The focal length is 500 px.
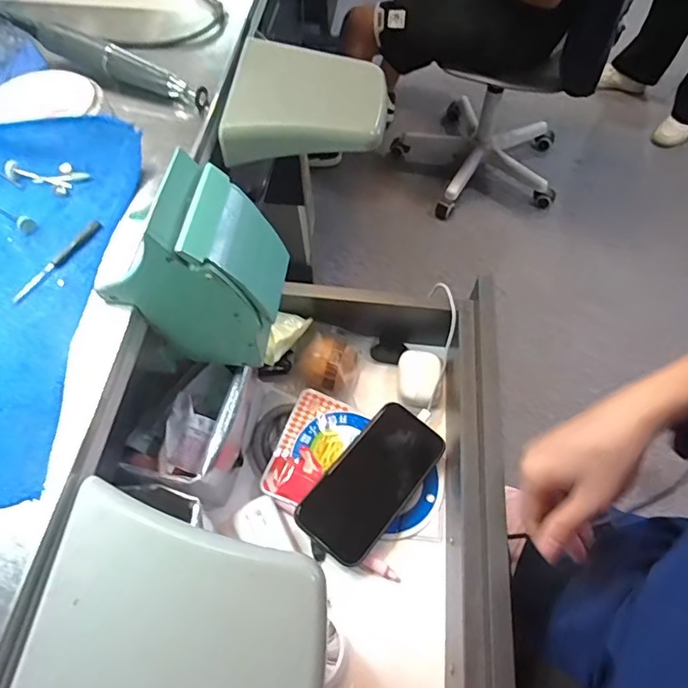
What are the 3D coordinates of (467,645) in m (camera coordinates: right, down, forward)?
(0.088, 0.214, 0.337)

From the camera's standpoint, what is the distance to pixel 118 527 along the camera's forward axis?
283 mm

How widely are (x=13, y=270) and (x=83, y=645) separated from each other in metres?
0.257

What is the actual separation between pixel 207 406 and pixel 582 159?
181.0 cm

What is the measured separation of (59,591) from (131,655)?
5.0 centimetres

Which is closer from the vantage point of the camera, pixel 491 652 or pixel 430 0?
pixel 491 652

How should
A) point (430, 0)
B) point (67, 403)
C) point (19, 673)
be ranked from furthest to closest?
point (430, 0), point (67, 403), point (19, 673)

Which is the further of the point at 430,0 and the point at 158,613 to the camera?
the point at 430,0

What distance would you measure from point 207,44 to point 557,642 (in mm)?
638

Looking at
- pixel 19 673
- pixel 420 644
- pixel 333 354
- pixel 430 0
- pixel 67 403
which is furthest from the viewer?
pixel 430 0

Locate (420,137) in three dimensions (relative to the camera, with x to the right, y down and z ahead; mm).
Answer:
(279, -736, 1808)

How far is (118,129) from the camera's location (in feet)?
1.372

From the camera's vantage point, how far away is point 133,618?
10.31 inches

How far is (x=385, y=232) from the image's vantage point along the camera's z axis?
5.279 ft

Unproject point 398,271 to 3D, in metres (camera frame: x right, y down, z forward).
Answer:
(0.171, -0.221, 1.529)

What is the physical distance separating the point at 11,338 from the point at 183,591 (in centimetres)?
20.0

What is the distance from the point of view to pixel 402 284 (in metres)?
1.483

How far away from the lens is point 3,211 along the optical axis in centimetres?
39.8

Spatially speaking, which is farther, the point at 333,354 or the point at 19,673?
the point at 333,354

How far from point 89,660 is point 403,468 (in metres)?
0.280

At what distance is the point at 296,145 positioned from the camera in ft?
1.586

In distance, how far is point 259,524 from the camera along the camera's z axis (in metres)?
0.421

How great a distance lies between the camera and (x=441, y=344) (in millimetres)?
552
